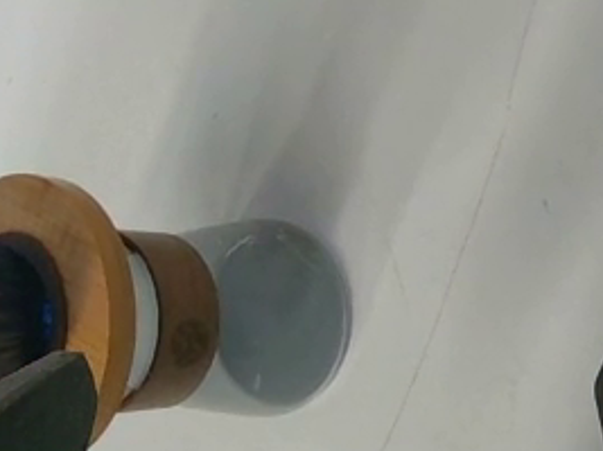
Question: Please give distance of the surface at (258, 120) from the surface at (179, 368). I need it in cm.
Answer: The distance of the surface at (258, 120) from the surface at (179, 368) is about 15.3cm.

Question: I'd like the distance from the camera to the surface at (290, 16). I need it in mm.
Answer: The distance from the camera to the surface at (290, 16) is 424mm.

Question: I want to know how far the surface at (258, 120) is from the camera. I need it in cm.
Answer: The surface at (258, 120) lies at roughly 43.1cm from the camera.

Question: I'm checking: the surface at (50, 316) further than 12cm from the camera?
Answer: yes

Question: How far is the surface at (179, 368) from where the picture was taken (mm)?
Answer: From the lens, the surface at (179, 368) is about 319mm away.

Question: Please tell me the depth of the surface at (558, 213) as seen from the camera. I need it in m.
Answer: The distance between the lens and the surface at (558, 213) is 0.332m.

